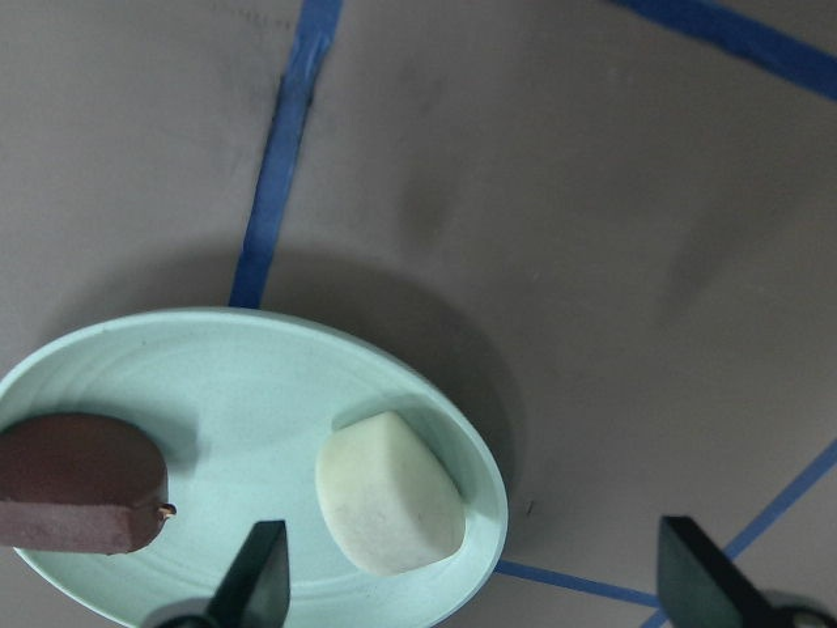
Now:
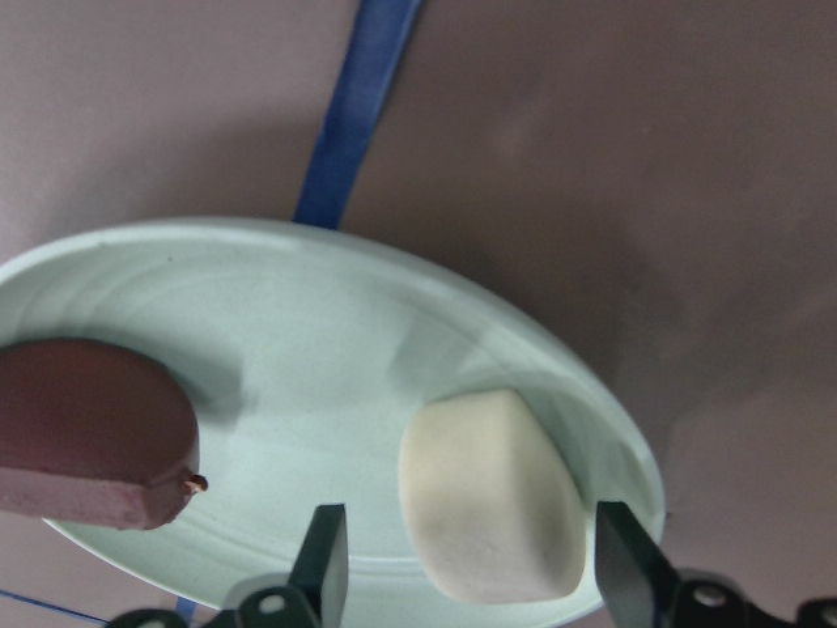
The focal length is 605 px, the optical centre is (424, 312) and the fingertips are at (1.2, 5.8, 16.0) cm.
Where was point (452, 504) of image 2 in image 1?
[353, 490]
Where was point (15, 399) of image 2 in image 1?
[30, 456]
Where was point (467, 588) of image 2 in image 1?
[371, 555]
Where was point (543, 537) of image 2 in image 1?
[417, 504]
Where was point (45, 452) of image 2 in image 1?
[53, 489]
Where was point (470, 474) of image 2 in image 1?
[363, 467]
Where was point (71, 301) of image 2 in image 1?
[70, 383]
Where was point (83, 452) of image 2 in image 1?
[81, 487]
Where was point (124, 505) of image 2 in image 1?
[114, 528]
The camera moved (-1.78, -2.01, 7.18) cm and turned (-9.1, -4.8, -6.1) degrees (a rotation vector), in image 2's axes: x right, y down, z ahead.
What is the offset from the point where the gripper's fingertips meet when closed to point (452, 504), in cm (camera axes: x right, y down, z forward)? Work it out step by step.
Match in image 1: (353, 490)
Lens distortion: small
With the camera's turn undone = (353, 490) rotated by (9.1, 4.8, 6.1) degrees = (393, 383)
Shift in y = 383 - 504 = -121 px
Pixels from centre = 383 - 312 = 71 px
Depth = (focal length * move down - pixels from centre * move ahead) / shift = (605 * (-2.01) - 71 * 7.18) / (-121) = (-1216.05 - 509.78) / (-121) = -1725.83 / (-121) = 14.3 cm
Right of the camera = (x - centre x) * depth / focal length = (452 - 424) * 14.3 / 605 = 0.7 cm
Down from the camera = (y - centre y) * depth / focal length = (504 - 312) * 14.3 / 605 = 4.5 cm
Offset = (right, down, depth) - fingertips = (0.7, 4.5, 14.3) - (1.2, 5.8, 16.0) = (-0.5, -1.3, -1.7) cm
Between the fingers? maybe
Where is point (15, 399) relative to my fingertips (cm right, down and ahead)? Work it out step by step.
Match in image 1: (30, 456)
Lens distortion: small
With the camera's turn undone = (30, 456) rotated by (9.1, 4.8, 6.1) degrees = (98, 316)
Shift in x = 98 - 15 = 83 px
Pixels from centre = 98 - 424 = -326 px
Depth = (focal length * move right - pixels from centre * move ahead) / shift = (605 * (-1.78) - (-326) * 7.18) / 83 = (-1076.9 - (-2340.68)) / 83 = 1263.78 / 83 = 15.2 cm
Right of the camera = (x - centre x) * depth / focal length = (15 - 424) * 15.2 / 605 = -10.3 cm
Down from the camera = (y - centre y) * depth / focal length = (399 - 312) * 15.2 / 605 = 2.2 cm
Offset = (right, down, depth) - fingertips = (-10.3, 2.2, 15.2) - (1.2, 5.8, 16.0) = (-11.5, -3.6, -0.8) cm
Between the fingers? no
